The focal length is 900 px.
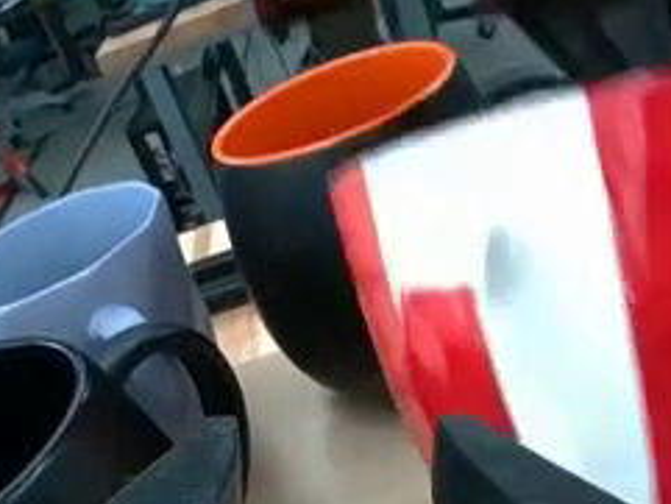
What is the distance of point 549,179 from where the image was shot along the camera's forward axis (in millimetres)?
170

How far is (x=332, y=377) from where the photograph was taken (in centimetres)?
32.8

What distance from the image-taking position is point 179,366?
27.2 centimetres

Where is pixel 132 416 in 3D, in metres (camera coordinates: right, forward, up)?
(-0.049, 0.210, -0.039)

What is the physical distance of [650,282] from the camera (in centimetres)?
16.8

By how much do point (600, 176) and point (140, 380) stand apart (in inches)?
5.77

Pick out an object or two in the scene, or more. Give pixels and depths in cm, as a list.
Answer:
- orange mug [290, 238]: 29.8 cm

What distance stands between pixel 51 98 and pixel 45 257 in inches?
174.92

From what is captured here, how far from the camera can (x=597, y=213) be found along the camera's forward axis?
0.168 m

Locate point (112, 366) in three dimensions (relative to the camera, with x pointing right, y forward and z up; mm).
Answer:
(-62, 243, -32)

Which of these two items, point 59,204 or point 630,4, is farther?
point 59,204

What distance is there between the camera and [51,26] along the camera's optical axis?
4.381 metres

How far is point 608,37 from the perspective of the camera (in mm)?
235

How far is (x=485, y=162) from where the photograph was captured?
0.568ft

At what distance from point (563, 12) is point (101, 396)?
14.6 cm

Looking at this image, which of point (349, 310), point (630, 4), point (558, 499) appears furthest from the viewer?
point (349, 310)

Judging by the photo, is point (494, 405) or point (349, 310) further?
point (349, 310)

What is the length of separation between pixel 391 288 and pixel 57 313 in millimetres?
147
